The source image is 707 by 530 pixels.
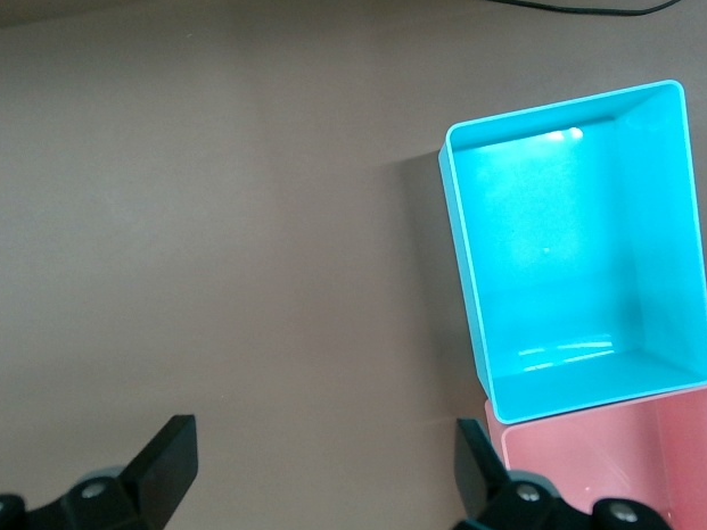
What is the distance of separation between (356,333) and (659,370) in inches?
14.08

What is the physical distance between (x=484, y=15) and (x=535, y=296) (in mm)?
349

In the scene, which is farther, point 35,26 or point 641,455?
point 641,455

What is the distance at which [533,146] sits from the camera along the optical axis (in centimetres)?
53.7

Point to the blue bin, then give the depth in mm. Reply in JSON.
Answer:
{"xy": [465, 267], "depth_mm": 489}

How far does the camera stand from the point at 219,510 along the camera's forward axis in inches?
23.15

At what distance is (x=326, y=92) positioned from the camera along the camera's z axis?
533mm

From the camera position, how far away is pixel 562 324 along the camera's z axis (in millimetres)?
559

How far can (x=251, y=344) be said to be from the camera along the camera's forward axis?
0.565 m

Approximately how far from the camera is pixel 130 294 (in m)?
0.560

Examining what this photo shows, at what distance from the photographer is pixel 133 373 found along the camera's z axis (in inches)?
22.45

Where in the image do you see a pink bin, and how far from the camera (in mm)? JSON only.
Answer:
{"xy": [607, 460], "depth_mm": 573}

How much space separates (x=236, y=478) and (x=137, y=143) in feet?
1.473

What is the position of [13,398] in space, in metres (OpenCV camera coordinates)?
(-0.445, 0.175, 0.575)

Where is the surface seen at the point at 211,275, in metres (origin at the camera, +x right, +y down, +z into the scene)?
(-0.179, 0.014, 0.557)

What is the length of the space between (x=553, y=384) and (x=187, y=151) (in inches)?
20.68

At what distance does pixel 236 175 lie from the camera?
544 millimetres

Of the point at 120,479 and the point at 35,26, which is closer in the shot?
the point at 120,479
